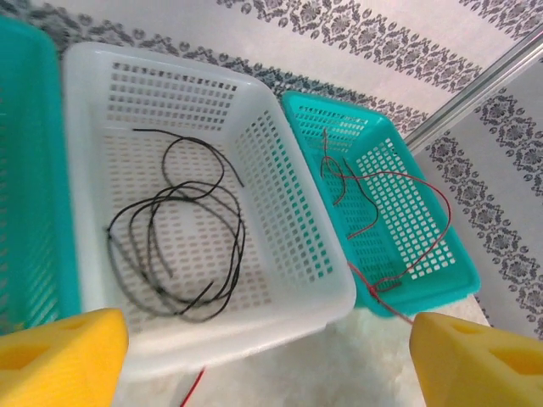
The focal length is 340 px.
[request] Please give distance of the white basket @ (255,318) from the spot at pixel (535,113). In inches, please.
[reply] Estimated: 25.9 in.
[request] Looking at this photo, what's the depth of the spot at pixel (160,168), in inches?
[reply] Estimated at 17.4 in.
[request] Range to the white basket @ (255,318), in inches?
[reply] The camera is 15.9 in from the white basket @ (255,318).
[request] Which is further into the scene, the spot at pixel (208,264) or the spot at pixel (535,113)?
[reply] The spot at pixel (535,113) is further.
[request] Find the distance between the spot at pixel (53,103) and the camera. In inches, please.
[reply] Estimated at 11.9 in.
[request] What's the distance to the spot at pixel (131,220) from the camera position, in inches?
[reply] Somewhere near 14.9 in.
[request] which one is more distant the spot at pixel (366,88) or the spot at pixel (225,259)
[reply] That would be the spot at pixel (366,88).
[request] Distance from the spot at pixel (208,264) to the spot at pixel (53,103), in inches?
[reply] Around 9.1 in, point to point.
